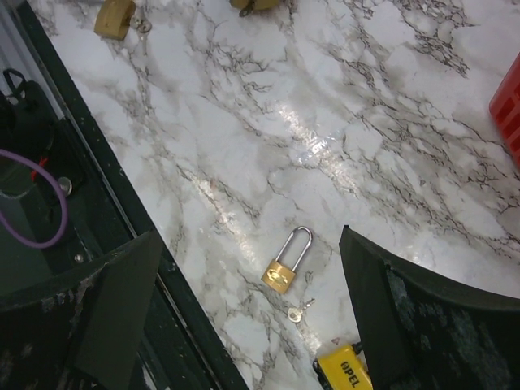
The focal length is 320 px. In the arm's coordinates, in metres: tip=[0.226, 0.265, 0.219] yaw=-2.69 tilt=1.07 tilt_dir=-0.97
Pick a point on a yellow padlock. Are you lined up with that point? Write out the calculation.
Yellow padlock: pixel (345, 370)
Spot straight below the gripper: (304, 247)
Error right in the image ≈ 0.037 m
Error up in the image ≈ -0.114 m
Image right, in the arm's axes = (cos(yaw), sin(yaw)) = (cos(-2.69), sin(-2.69)) = (-0.900, -0.436)
Image up, in the arm's axes = (-sin(yaw), cos(yaw)) = (0.436, -0.900)
Move = error right × image right + error up × image up = 0.037 × (-0.900, -0.436) + (-0.114) × (0.436, -0.900) = (-0.083, 0.086) m
New position = tip + move = (0.226, 0.265) + (-0.083, 0.086) = (0.143, 0.351) m
Distance to move = √((-0.083)² + 0.086²) = 0.120 m
Lined up (within 0.02 m)? 0.120 ≥ 0.02, so no
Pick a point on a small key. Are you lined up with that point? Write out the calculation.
Small key: pixel (299, 312)
Spot straight below the gripper: (304, 247)
Error right in the image ≈ -0.009 m
Error up in the image ≈ -0.068 m
Image right, in the arm's axes = (cos(yaw), sin(yaw)) = (cos(-2.69), sin(-2.69)) = (-0.900, -0.436)
Image up, in the arm's axes = (-sin(yaw), cos(yaw)) = (0.436, -0.900)
Move = error right × image right + error up × image up = -0.009 × (-0.900, -0.436) + (-0.068) × (0.436, -0.900) = (-0.022, 0.065) m
New position = tip + move = (0.226, 0.265) + (-0.022, 0.065) = (0.204, 0.330) m
Distance to move = √((-0.022)² + 0.065²) = 0.069 m
Lined up (within 0.02 m)? 0.069 ≥ 0.02, so no
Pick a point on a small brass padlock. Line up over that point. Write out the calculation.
Small brass padlock: pixel (287, 268)
Spot straight below the gripper: (304, 247)
Error right in the image ≈ -0.019 m
Error up in the image ≈ -0.022 m
Image right, in the arm's axes = (cos(yaw), sin(yaw)) = (cos(-2.69), sin(-2.69)) = (-0.900, -0.436)
Image up, in the arm's axes = (-sin(yaw), cos(yaw)) = (0.436, -0.900)
Move = error right × image right + error up × image up = -0.019 × (-0.900, -0.436) + (-0.022) × (0.436, -0.900) = (0.008, 0.028) m
New position = tip + move = (0.226, 0.265) + (0.008, 0.028) = (0.234, 0.293) m
Distance to move = √(0.008² + 0.028²) = 0.029 m
Lined up before the move (within 0.02 m)? 0.029 ≥ 0.02, so no
